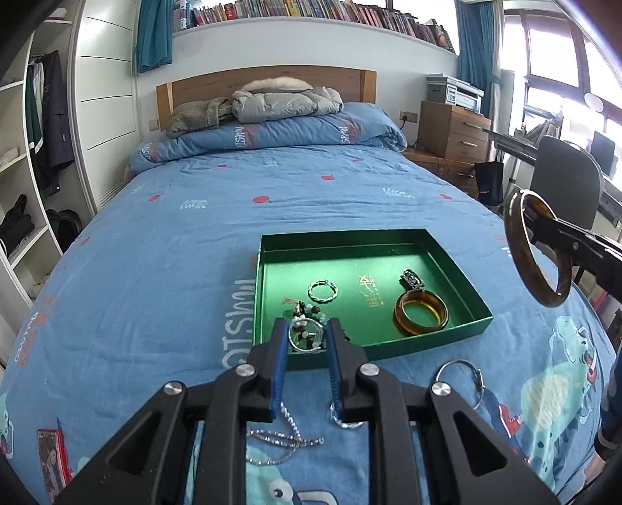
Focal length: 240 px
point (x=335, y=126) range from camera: 1.111 metres
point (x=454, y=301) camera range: 0.304 metres
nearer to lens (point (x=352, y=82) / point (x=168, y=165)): Point (x=168, y=165)
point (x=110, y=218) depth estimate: 0.552 metres
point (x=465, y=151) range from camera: 1.402 metres
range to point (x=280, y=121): 1.060 metres
